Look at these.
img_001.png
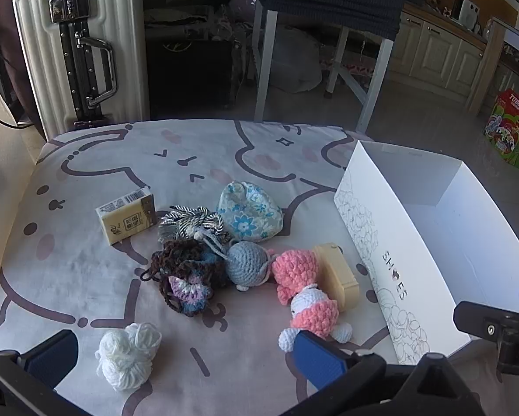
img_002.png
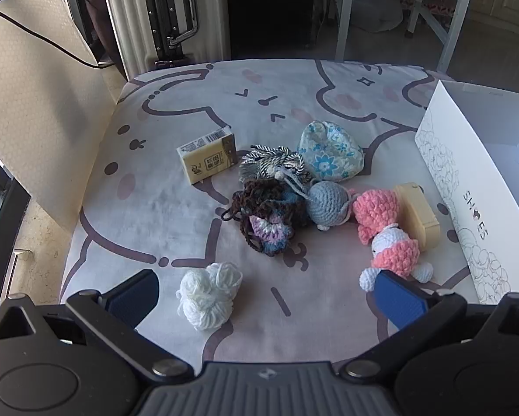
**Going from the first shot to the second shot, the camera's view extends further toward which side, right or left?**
left

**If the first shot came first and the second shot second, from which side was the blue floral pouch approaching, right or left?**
left

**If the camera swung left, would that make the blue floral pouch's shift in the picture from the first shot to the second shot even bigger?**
yes

